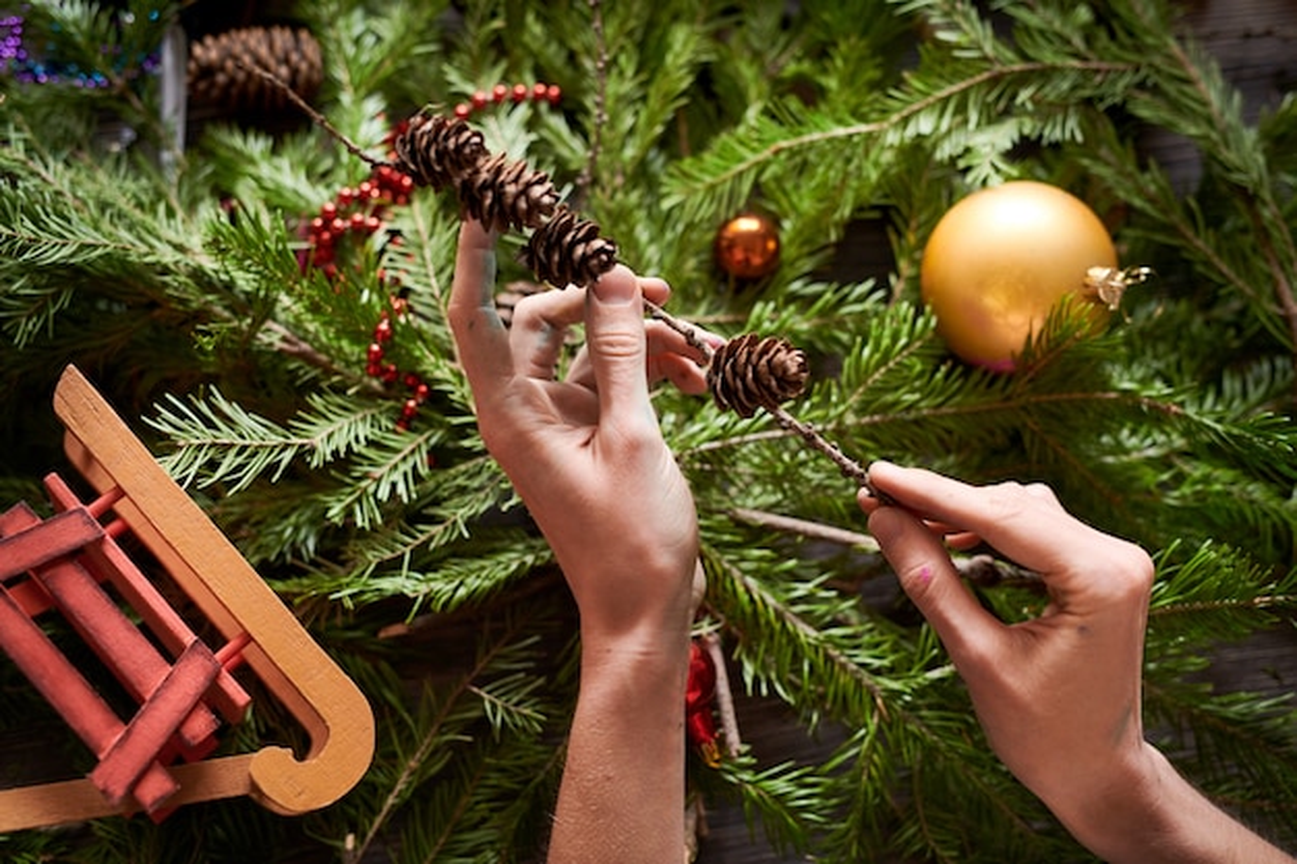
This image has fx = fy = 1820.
Question: What would you say the width of the pine cone at column 247, row 54 is? Use a full sentence.
Answer: For the pine cone at column 247, row 54, the width is 3.9 cm.

Question: Give me the range from the camera to the fir branch at column 889, row 127. Use a full sentence.
Answer: The z-distance from the camera to the fir branch at column 889, row 127 is 81.1 cm.

Question: For a two-finger grasp, how wide is the gold christmas bauble at column 1010, row 266? Use a full sentence.
Answer: The estimated width of the gold christmas bauble at column 1010, row 266 is 8.0 cm.

Question: How long is the pine cone at column 247, row 54 in actual size? Use a full sentence.
Answer: Along its longest axis, the pine cone at column 247, row 54 measures 6.3 cm.

Question: I'd like the distance from the camera to the pine cone at column 247, row 54. Use a full sentence.
Answer: Judging by eye, the pine cone at column 247, row 54 is 85.4 cm from the camera.

Question: From this vantage point, how far off is the gold christmas bauble at column 1010, row 266? Use a full sentence.
Answer: The gold christmas bauble at column 1010, row 266 sits 78.1 cm from the camera.

